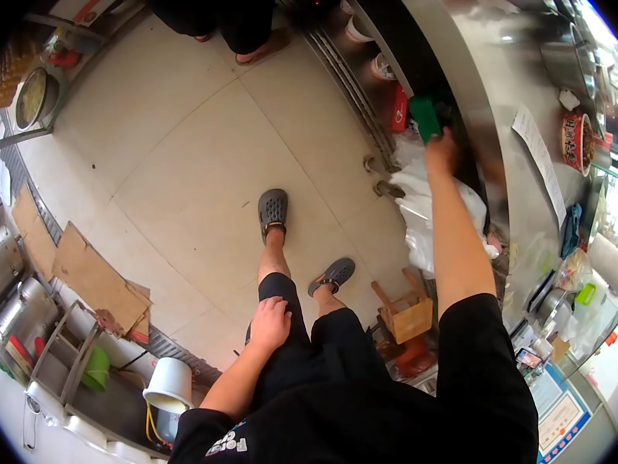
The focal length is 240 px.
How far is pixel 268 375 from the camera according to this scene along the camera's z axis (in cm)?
42.5

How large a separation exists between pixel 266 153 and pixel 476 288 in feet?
2.82

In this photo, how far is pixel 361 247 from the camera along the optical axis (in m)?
1.17

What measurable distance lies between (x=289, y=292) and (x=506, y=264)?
1.901 ft

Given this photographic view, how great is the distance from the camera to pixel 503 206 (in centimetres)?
29.9

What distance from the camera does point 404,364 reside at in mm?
1317

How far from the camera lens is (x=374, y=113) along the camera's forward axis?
2.394ft

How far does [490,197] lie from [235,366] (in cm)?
56.3

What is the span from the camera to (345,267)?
1.16 meters

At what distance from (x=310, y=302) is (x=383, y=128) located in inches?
34.67

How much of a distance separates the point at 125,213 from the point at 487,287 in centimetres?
127.5

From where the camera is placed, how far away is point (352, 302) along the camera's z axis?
1312 millimetres

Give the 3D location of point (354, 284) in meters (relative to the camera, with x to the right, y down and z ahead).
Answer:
(0.248, 0.285, 1.259)

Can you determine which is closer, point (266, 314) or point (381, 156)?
point (266, 314)

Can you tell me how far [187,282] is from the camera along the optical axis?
1.09m

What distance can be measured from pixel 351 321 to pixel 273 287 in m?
0.28

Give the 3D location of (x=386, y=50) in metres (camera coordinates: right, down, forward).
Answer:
(0.180, -0.430, 0.421)

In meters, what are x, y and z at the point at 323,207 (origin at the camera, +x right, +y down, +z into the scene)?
(0.065, -0.110, 1.060)

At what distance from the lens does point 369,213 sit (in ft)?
3.64
